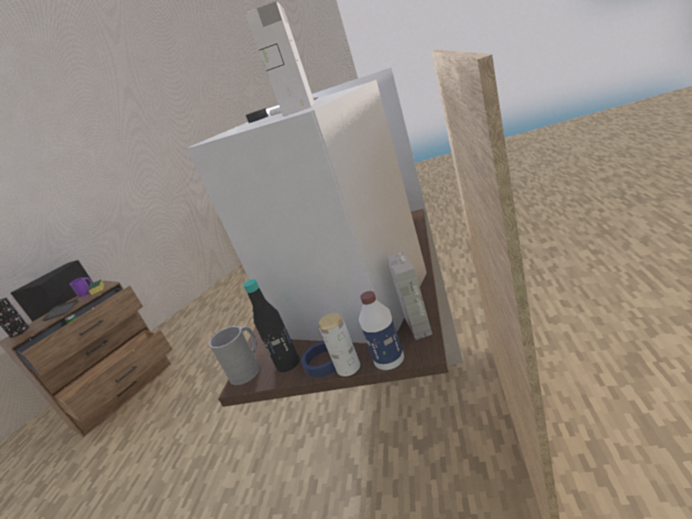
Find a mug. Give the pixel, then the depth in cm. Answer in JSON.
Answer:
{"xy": [235, 354], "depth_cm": 92.9}

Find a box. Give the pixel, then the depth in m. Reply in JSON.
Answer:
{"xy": [280, 58], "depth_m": 0.757}

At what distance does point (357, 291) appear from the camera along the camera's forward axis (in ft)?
2.881

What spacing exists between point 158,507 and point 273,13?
6.268 feet

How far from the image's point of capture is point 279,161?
78.9 centimetres

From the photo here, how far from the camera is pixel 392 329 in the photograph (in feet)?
2.703

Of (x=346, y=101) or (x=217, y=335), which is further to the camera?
(x=217, y=335)

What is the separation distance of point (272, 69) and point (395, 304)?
0.561m

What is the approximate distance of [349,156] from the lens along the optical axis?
0.804 metres

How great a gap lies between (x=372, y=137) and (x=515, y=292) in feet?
1.464

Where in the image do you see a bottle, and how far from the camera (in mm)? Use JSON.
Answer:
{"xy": [380, 332], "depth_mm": 809}

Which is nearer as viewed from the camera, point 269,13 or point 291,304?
point 269,13

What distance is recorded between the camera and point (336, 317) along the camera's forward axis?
832 mm

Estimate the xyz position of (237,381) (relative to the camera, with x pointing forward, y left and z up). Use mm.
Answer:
(956, 254, -285)

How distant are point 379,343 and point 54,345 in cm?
201.1

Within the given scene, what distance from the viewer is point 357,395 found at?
194.0 cm

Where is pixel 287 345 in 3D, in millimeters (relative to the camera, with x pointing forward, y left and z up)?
(933, 134, -197)

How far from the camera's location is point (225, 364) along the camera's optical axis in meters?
0.936

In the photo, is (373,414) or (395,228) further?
(373,414)

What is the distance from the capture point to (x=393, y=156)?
0.992 metres
